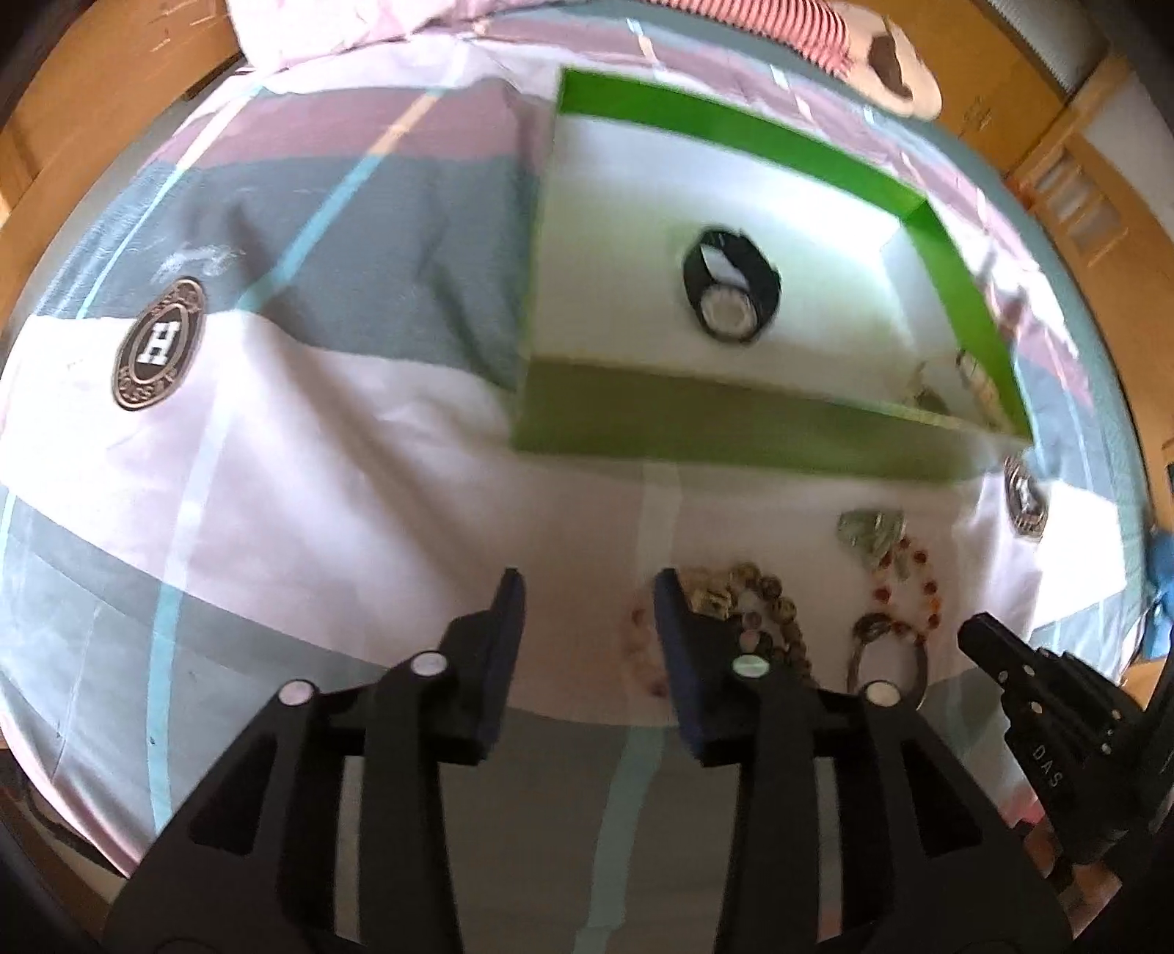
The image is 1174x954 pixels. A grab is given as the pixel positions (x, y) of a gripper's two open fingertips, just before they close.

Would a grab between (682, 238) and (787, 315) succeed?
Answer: Yes

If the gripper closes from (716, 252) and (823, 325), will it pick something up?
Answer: No

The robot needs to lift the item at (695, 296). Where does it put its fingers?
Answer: [[668, 246], [787, 327]]

